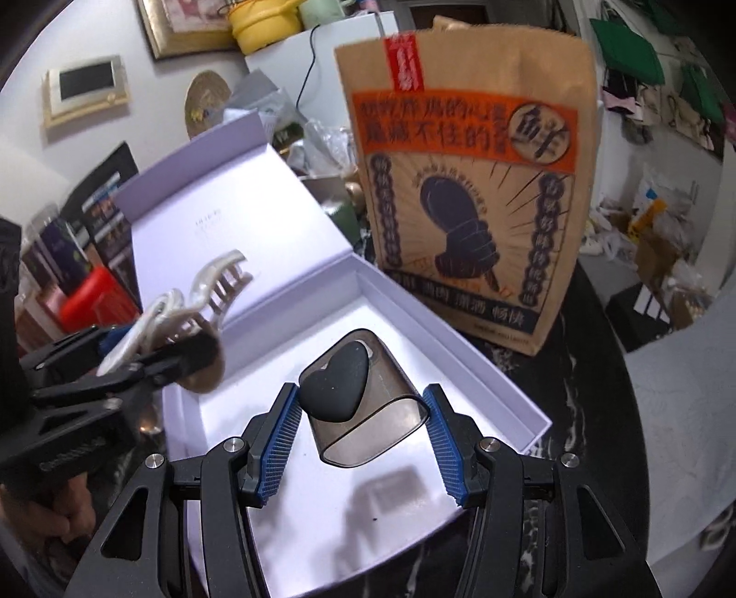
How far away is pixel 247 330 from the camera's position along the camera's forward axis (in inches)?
9.72

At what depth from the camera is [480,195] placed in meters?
0.149

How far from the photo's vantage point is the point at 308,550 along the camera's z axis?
0.141 metres

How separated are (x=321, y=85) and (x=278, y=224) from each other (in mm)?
738

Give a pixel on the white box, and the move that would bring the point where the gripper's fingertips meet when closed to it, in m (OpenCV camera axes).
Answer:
(488, 368), offset (0.073, -0.004, 0.025)

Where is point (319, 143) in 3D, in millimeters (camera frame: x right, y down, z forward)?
(-62, -246, 352)

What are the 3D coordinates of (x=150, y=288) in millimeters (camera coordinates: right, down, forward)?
(-227, -28, 241)

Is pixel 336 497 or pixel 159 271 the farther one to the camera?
pixel 159 271

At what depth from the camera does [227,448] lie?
0.235 feet

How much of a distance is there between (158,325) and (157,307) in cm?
2.9

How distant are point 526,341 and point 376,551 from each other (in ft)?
0.620

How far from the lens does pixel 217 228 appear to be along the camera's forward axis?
0.874 feet

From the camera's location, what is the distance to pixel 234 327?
23.8 centimetres

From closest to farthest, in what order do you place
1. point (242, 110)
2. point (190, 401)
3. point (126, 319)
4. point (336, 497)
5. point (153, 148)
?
point (336, 497) < point (190, 401) < point (126, 319) < point (242, 110) < point (153, 148)

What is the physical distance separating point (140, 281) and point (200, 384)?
21.2 centimetres

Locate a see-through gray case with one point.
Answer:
(368,405)

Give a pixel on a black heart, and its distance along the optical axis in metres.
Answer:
[338, 384], 0.097 metres

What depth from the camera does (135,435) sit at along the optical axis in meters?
0.070

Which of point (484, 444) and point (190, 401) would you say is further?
point (190, 401)

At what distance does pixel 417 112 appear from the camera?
13.2 cm
